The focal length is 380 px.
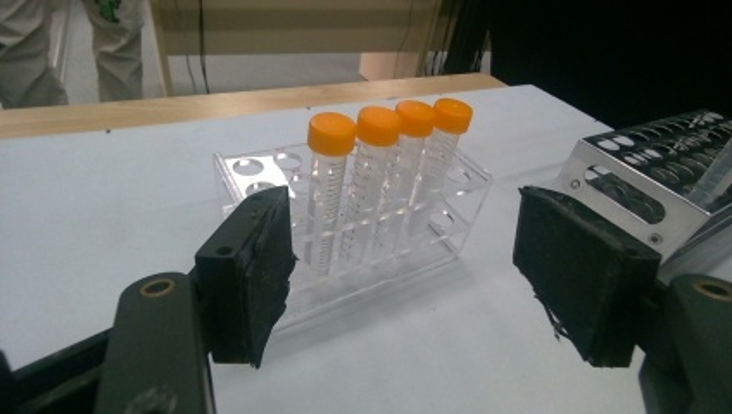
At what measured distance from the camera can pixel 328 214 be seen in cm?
19.0

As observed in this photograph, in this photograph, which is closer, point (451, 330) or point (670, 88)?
point (451, 330)

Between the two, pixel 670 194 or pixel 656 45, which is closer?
pixel 670 194

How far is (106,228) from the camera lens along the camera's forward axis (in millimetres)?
256

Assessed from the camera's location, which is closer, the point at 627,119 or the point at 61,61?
the point at 627,119

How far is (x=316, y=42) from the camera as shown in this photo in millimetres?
1579

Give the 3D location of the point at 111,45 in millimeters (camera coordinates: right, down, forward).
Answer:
(-761, -484, 1112)

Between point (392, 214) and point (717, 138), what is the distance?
0.351 meters

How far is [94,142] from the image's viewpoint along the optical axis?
327 mm

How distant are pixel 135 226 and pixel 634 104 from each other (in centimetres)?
121.1

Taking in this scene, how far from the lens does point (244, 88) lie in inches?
79.48

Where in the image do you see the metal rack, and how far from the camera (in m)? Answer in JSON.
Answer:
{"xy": [656, 173], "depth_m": 0.278}

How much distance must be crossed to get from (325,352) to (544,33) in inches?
53.88

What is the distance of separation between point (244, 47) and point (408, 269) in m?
1.452

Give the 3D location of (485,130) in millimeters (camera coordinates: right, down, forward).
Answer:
(148, -95, 461)

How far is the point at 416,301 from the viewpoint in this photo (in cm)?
24.8

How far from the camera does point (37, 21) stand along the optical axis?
96.1 cm

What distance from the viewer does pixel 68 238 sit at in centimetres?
24.4
